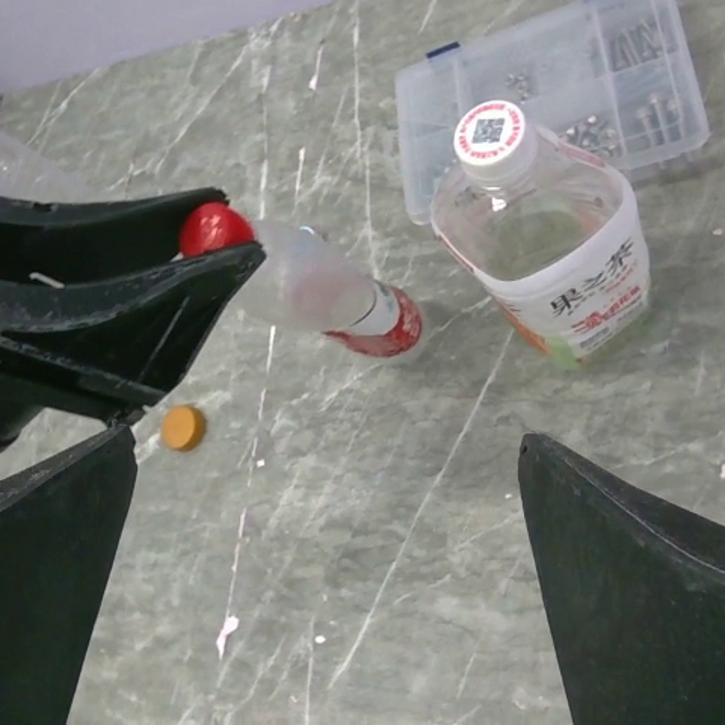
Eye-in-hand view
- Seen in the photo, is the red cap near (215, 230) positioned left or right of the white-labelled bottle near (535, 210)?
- Left.
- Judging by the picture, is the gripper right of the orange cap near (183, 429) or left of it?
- Right.
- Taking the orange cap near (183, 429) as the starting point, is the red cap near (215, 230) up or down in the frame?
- Up.
